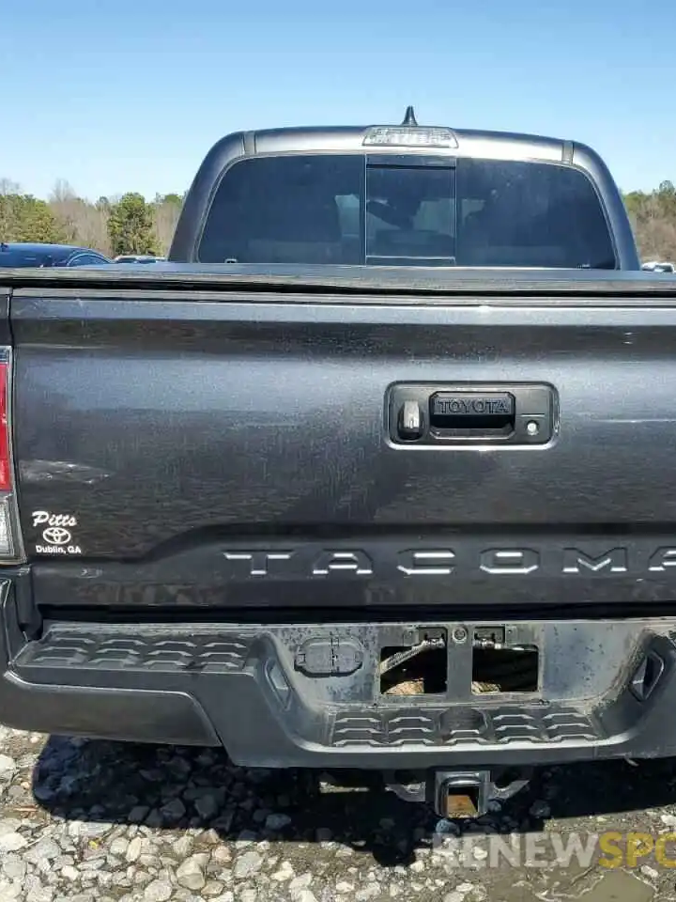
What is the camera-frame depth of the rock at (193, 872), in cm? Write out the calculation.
Opposite edges: (192, 854), (192, 891)
Real span across the line of sight: about 10.4 cm
Span in pixels = 891 - 854 = 37 px
Focal length: about 890 px
Distance = focal length * real span / span in pixels = 890 * 10.4 / 37 = 250.2 cm
